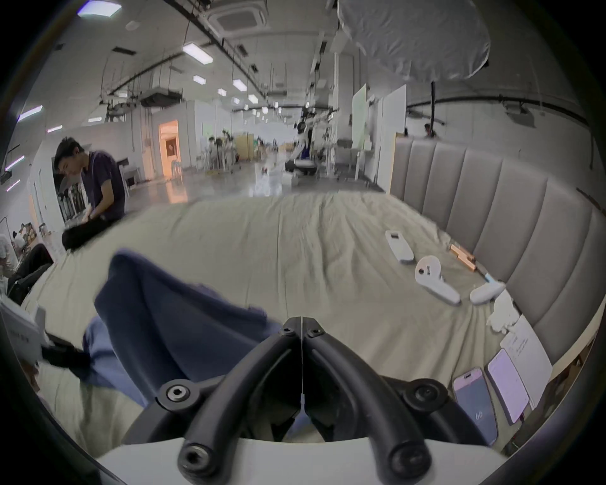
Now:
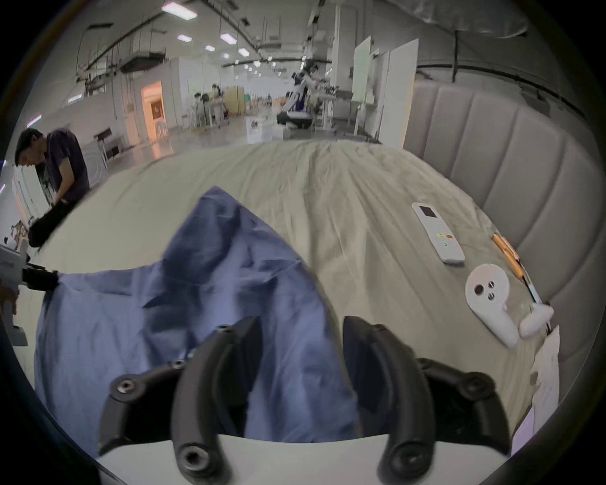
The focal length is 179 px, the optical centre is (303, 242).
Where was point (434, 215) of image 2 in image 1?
[397, 237]
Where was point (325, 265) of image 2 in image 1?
[331, 263]
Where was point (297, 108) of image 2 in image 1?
[303, 156]
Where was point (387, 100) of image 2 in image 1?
[382, 144]
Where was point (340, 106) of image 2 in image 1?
[342, 153]
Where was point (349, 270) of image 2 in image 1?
[343, 265]
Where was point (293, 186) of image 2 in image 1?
[310, 227]
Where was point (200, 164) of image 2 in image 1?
[240, 209]
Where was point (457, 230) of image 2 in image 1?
[416, 245]
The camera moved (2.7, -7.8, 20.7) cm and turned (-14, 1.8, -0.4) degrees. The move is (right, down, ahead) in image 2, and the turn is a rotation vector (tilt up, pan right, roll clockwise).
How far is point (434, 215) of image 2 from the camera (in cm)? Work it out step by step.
In image 1: (397, 237)
Lens distortion: too large to triangulate
Depth by eye ≈ 27.8 cm
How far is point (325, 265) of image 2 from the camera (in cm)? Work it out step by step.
In image 1: (331, 263)
Lens distortion: small
Without the rotation = (331, 263) rotated by (14, -1.8, 0.4) degrees = (325, 219)
Disparity in y = 219 - 265 = -46 px
Pixels from centre = 219 - 242 = -23 px
Depth = (focal length * move down - pixels from centre * move ahead) / disparity = (179 * (-7.8) - (-23) * 20.7) / (-46) = (-1396.2 - (-476.1)) / (-46) = -920.1 / (-46) = 20.0 cm
